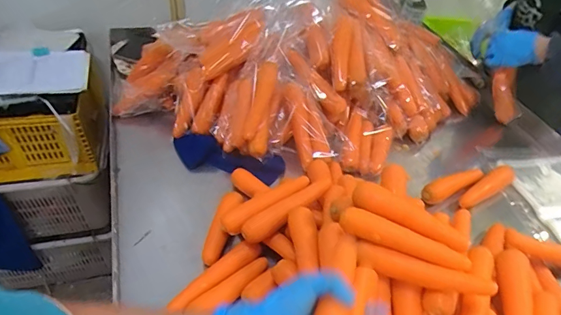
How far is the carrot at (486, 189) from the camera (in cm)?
87.9
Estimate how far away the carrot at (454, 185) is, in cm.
87.7
